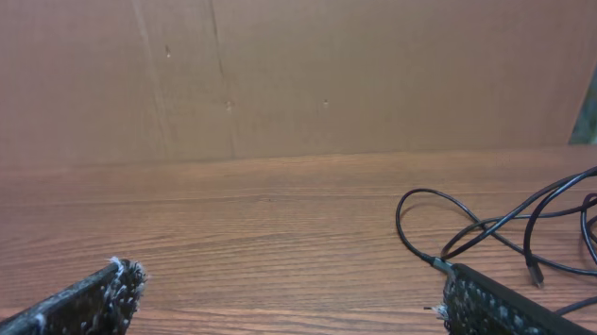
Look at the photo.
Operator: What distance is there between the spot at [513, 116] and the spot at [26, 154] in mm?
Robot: Taking depth into account, the spot at [513, 116] and the spot at [26, 154] are 1038 millimeters apart.
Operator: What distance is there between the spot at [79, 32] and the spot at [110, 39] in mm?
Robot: Taking depth into account, the spot at [79, 32] and the spot at [110, 39] are 58 millimeters apart.
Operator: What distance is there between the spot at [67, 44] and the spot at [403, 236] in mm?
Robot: Taking depth into account, the spot at [67, 44] and the spot at [403, 236] are 690 millimeters apart.
